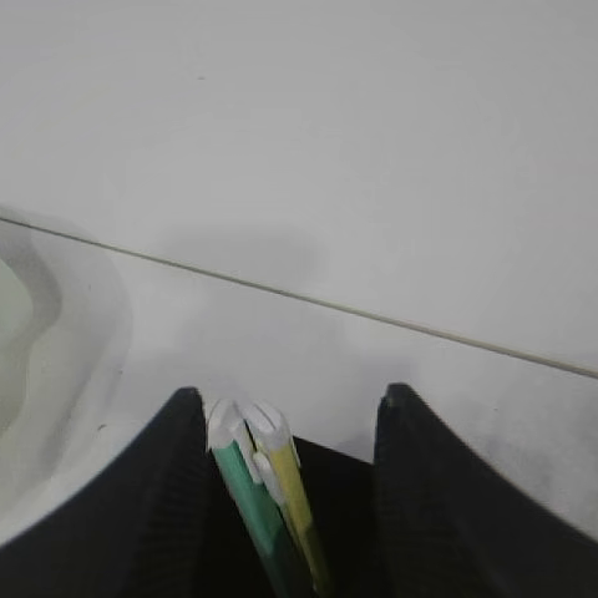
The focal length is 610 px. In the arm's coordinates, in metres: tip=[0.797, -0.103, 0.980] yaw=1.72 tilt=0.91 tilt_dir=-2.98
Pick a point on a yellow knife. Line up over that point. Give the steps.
Yellow knife: pixel (293, 498)
Where the gripper would land: (290, 486)
Error right in the picture ≈ 0.001 m
Error up in the picture ≈ -0.003 m
Picture right, in the arm's axes = (cos(yaw), sin(yaw)) = (cos(1.72), sin(1.72)) = (-0.149, 0.989)
Picture up, in the arm's axes = (-sin(yaw), cos(yaw)) = (-0.989, -0.149)
Move = error right * picture right + error up * picture up = 0.001 * (-0.149, 0.989) + (-0.003) * (-0.989, -0.149) = (0.003, 0.001) m
Goal = tip + move = (0.797, -0.103) + (0.003, 0.001) = (0.800, -0.102) m
Distance to move = sqrt(0.003^2 + 0.001^2) = 0.003 m
Lined up before the move (within 0.02 m)? 0.003 < 0.02, so yes
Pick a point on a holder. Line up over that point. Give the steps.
Holder: pixel (345, 510)
Where the gripper would land: (290, 486)
Error right in the picture ≈ 0.019 m
Error up in the picture ≈ -0.007 m
Picture right, in the arm's axes = (cos(yaw), sin(yaw)) = (cos(1.72), sin(1.72)) = (-0.149, 0.989)
Picture up, in the arm's axes = (-sin(yaw), cos(yaw)) = (-0.989, -0.149)
Move = error right * picture right + error up * picture up = 0.019 * (-0.149, 0.989) + (-0.007) * (-0.989, -0.149) = (0.004, 0.020) m
Goal = tip + move = (0.797, -0.103) + (0.004, 0.020) = (0.801, -0.083) m
Distance to move = sqrt(0.004^2 + 0.020^2) = 0.02040 m
Lined up before the move (within 0.02 m)? 0.02040 >= 0.02, so no
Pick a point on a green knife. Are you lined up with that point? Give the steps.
Green knife: pixel (248, 498)
Where the gripper would land: (290, 486)
Error right in the picture ≈ -0.015 m
Error up in the picture ≈ -0.003 m
Picture right, in the arm's axes = (cos(yaw), sin(yaw)) = (cos(1.72), sin(1.72)) = (-0.149, 0.989)
Picture up, in the arm's axes = (-sin(yaw), cos(yaw)) = (-0.989, -0.149)
Move = error right * picture right + error up * picture up = -0.015 * (-0.149, 0.989) + (-0.003) * (-0.989, -0.149) = (0.005, -0.014) m
Goal = tip + move = (0.797, -0.103) + (0.005, -0.014) = (0.802, -0.117) m
Distance to move = sqrt(0.005^2 + (-0.014)^2) = 0.015 m
Lined up (within 0.02 m)? 0.015 < 0.02, so yes
